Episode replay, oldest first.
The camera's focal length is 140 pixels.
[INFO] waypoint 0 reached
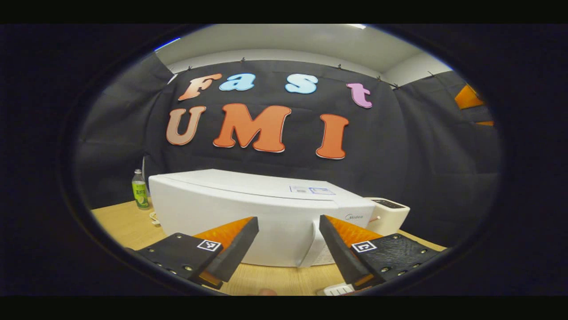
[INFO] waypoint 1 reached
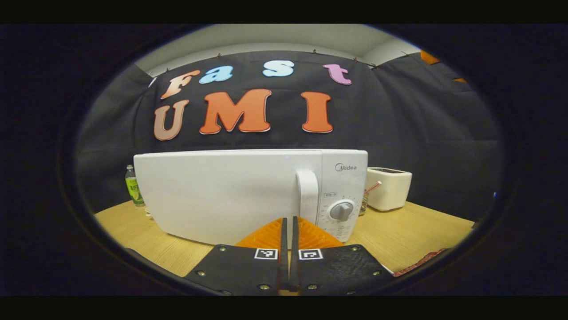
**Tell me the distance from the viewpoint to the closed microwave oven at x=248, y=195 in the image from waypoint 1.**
161 millimetres.

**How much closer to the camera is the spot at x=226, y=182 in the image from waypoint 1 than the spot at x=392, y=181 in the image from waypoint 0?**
317 millimetres.

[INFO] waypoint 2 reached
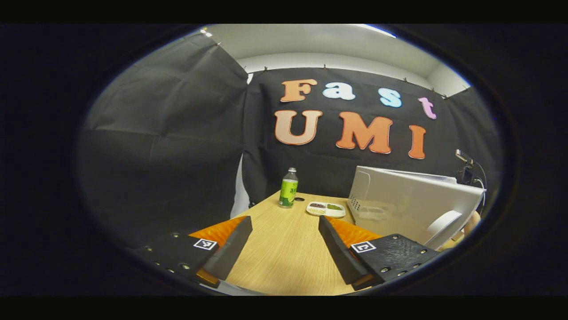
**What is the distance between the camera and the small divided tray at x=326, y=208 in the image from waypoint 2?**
580 millimetres.

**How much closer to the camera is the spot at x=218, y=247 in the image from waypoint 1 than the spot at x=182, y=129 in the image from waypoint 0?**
617 millimetres.

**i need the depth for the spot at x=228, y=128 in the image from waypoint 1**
636 millimetres.

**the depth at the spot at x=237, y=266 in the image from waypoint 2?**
202 millimetres.

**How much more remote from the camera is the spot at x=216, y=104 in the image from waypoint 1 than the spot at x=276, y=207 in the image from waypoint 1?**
454 millimetres.

